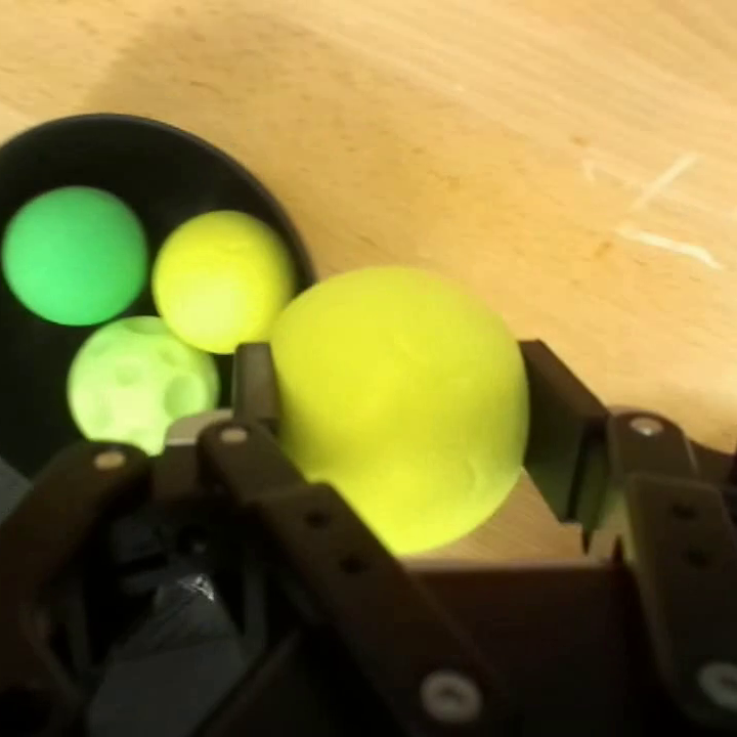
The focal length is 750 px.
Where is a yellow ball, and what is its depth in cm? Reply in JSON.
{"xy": [222, 269], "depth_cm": 28.9}
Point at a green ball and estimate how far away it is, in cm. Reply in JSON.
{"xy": [72, 242], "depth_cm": 29.7}
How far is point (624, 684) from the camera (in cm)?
8.0
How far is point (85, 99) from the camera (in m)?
0.337
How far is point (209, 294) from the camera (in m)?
0.291
